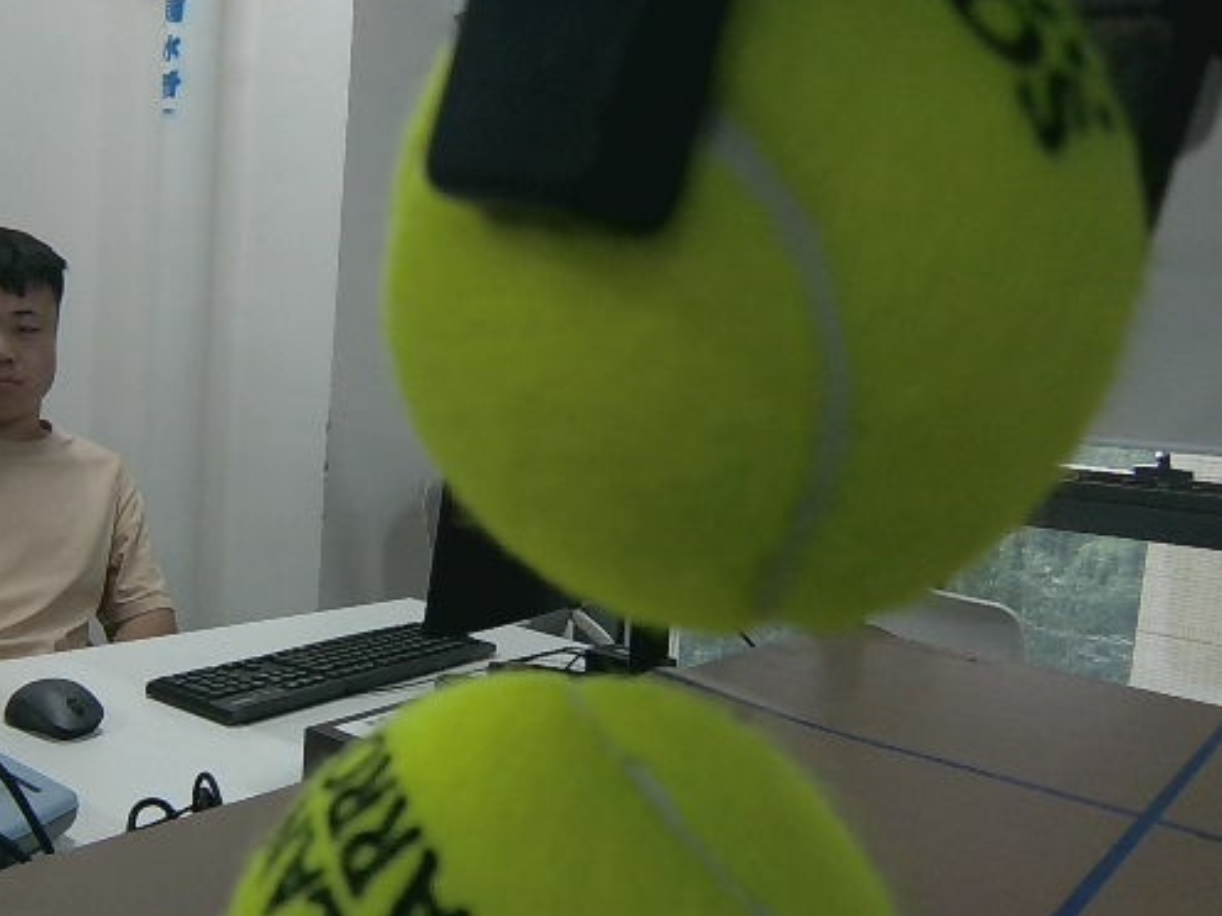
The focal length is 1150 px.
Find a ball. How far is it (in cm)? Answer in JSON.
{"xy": [771, 408], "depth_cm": 7.9}
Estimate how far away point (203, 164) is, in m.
2.480
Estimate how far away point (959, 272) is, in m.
0.076
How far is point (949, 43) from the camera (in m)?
0.076
